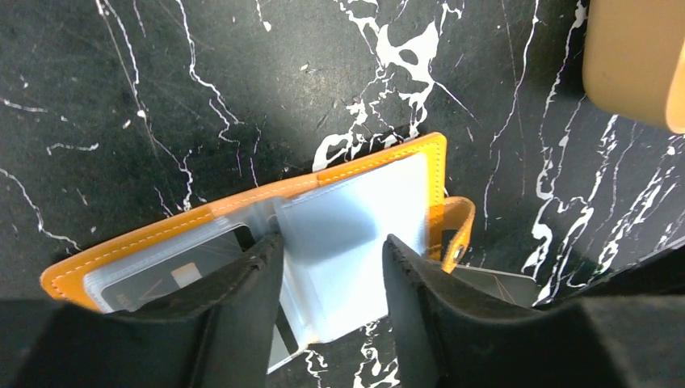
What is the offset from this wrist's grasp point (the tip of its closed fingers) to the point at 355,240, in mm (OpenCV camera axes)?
(11, 2, 11)

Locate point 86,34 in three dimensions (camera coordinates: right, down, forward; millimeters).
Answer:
(-67, -44, 93)

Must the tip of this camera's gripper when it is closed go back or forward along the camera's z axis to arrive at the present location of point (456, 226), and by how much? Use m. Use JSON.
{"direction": "forward", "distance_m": 0.031}

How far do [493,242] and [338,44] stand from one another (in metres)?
0.167

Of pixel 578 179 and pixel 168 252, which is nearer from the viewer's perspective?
pixel 168 252

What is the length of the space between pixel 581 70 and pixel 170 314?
214 mm

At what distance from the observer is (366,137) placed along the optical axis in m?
0.145

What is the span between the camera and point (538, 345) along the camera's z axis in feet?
0.132

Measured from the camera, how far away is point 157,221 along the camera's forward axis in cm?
12.6

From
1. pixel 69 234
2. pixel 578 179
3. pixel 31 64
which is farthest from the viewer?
pixel 578 179

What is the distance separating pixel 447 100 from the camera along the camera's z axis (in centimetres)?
15.3

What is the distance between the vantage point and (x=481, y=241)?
21.8cm

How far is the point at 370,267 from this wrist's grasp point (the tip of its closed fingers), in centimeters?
3.4

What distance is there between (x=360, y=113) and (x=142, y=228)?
0.092 meters

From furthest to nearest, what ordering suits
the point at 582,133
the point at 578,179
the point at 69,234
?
1. the point at 578,179
2. the point at 582,133
3. the point at 69,234

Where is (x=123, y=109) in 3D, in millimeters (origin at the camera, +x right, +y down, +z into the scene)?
(-64, -27, 105)

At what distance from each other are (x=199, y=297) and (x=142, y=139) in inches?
2.40

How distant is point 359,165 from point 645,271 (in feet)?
0.429

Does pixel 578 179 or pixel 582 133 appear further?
pixel 578 179

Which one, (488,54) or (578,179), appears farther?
(578,179)

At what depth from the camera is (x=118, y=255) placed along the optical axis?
124 millimetres

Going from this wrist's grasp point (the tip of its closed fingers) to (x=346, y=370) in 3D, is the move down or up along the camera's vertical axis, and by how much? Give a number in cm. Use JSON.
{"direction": "down", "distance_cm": 9.6}

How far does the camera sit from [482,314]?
64mm

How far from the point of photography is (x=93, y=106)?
0.332 ft

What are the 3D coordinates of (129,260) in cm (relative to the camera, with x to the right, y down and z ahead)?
(-7.4, 2.3, 12.5)

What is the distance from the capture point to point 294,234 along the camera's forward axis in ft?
0.481

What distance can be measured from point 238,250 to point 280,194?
0.028 m
